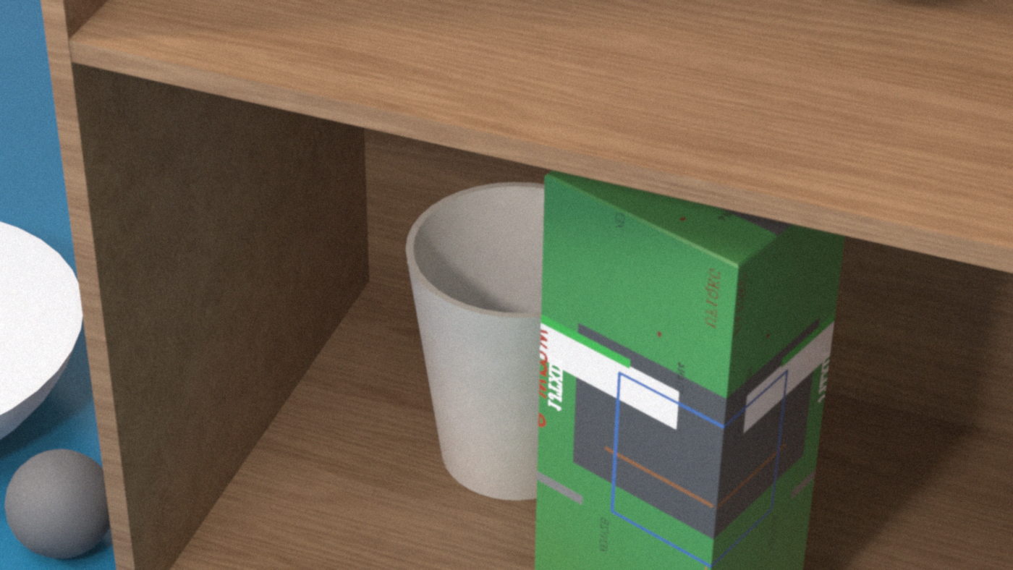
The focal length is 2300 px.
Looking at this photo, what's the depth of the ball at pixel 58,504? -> 90.6 cm.
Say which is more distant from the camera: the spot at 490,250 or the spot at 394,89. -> The spot at 490,250.
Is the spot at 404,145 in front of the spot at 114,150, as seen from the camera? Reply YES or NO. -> NO.
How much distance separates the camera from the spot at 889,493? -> 95.7 cm.
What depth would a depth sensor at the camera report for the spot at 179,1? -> 75.7 cm.
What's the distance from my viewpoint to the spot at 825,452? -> 97.7 cm.
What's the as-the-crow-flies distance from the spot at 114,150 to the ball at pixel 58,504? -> 18.3 cm.
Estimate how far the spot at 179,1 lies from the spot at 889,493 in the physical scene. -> 37.9 cm.
